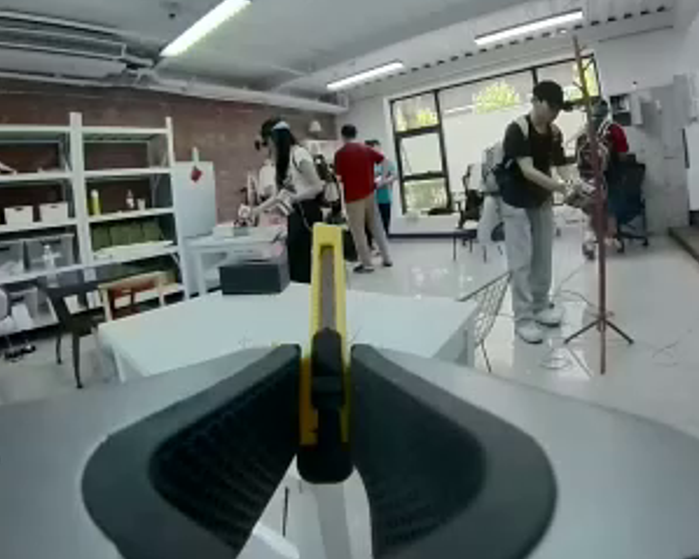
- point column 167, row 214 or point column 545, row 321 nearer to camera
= point column 545, row 321
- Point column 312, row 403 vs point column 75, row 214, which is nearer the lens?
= point column 312, row 403
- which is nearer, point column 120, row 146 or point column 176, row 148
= point column 120, row 146
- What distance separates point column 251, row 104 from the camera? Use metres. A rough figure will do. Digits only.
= 4.8
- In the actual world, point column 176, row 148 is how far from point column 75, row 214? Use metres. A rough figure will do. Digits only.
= 1.7
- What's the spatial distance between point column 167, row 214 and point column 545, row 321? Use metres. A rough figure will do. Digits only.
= 3.8
